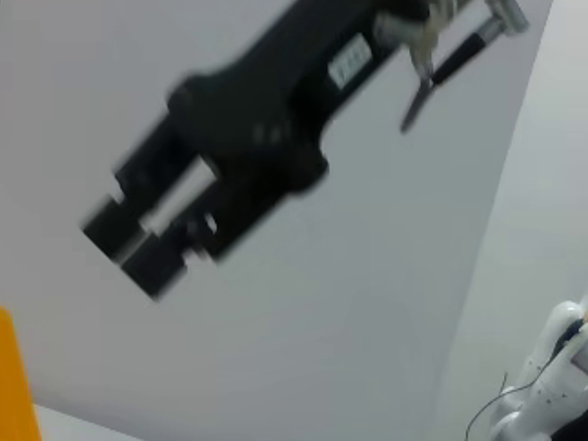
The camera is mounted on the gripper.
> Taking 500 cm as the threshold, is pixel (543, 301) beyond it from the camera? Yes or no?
No
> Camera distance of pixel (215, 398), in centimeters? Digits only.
82.4
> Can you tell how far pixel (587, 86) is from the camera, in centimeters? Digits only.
240.9
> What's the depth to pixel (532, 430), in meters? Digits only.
1.885
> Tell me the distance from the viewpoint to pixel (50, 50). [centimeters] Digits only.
84.2
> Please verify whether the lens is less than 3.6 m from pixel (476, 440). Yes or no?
Yes
